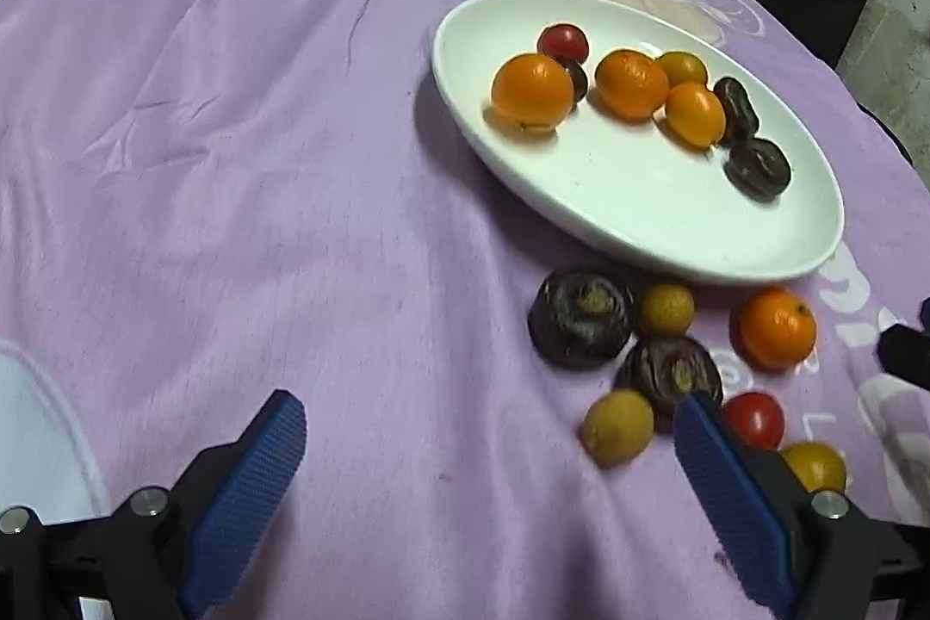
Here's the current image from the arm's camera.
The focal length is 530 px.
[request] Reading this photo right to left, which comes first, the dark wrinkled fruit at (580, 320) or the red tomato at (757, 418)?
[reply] the red tomato
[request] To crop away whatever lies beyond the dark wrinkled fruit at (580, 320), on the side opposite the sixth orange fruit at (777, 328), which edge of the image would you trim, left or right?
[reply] left
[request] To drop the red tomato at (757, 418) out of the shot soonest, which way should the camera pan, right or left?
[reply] left
